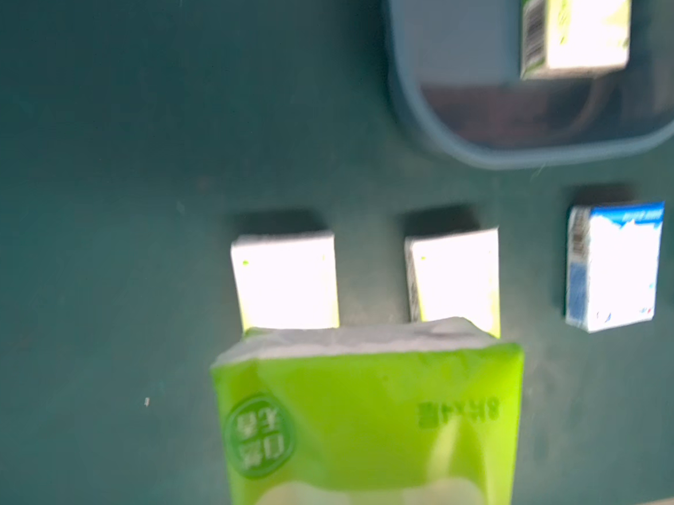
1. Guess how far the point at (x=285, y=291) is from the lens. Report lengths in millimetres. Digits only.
211
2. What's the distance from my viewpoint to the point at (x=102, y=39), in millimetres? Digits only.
212
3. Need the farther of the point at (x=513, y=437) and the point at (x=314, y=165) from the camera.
point at (x=314, y=165)
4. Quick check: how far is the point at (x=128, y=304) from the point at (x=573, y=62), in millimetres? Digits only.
282
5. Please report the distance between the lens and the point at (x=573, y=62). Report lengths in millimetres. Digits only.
204
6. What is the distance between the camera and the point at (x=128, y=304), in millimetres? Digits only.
234
